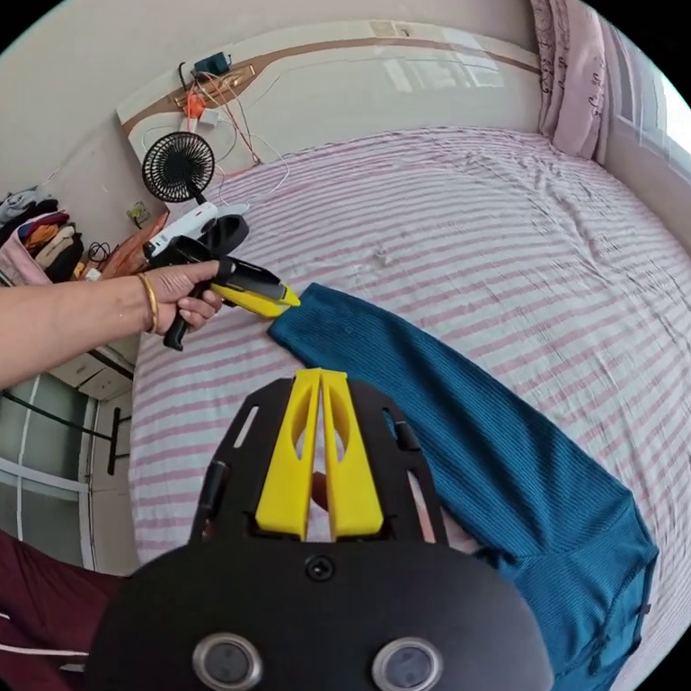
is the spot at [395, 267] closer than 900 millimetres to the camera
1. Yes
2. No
1

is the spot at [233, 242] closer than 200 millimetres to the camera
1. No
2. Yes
1

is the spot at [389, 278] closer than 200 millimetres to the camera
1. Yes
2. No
2

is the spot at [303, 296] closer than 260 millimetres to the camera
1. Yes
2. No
2

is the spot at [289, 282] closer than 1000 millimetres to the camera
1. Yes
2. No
1

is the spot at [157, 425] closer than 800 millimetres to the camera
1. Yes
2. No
1

